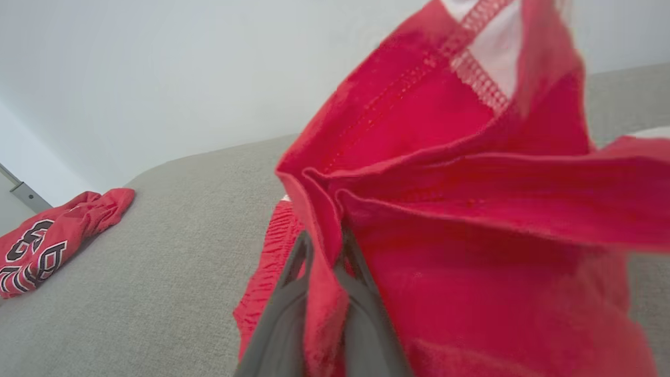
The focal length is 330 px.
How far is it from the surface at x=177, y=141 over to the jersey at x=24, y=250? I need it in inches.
16.0 in

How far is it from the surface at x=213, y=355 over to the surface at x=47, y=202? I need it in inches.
44.5 in

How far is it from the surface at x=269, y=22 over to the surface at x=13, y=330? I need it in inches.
20.8 in

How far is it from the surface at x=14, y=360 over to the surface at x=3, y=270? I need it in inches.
6.0 in

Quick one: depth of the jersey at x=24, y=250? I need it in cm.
41.9 cm

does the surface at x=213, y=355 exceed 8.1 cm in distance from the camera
Yep

